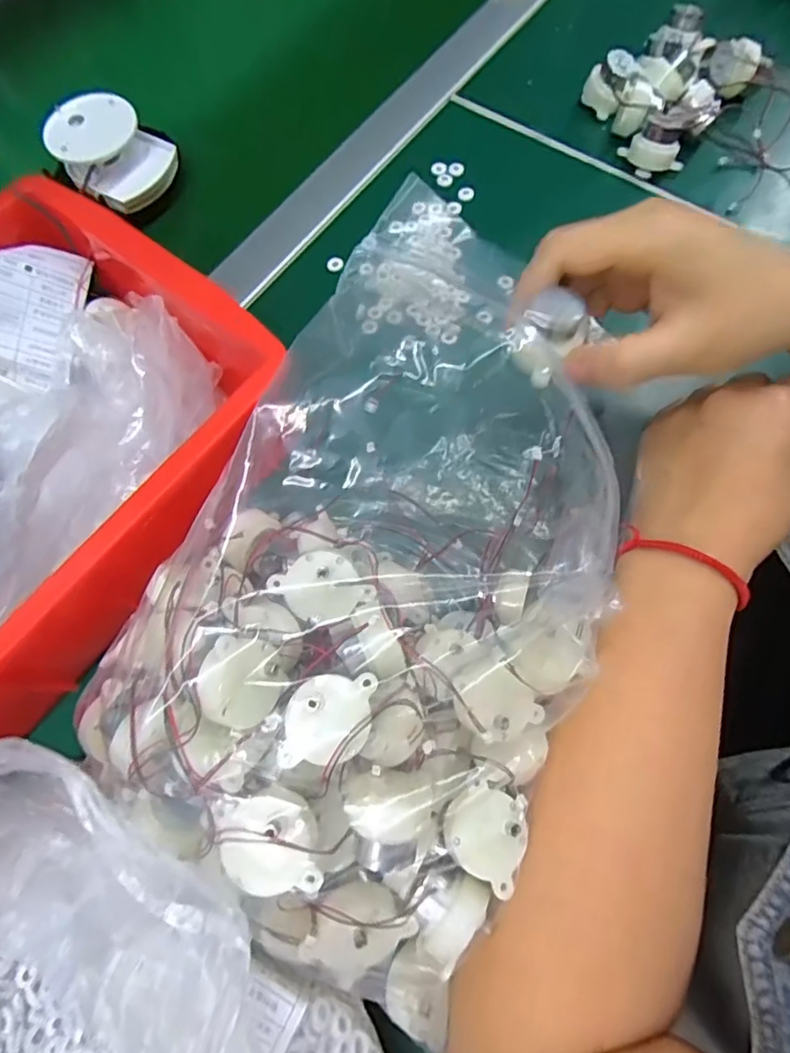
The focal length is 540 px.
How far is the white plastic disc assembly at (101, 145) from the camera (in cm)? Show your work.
Opposite edges: (58, 105), (159, 199)
Physical span ~ 9.8 cm
Span in the image = sqrt((159 - 58)**2 + (199 - 105)**2) = 138 px
Depth = focal length * physical span / span in the image = 540 * 9.8 / 138 = 38.3 cm
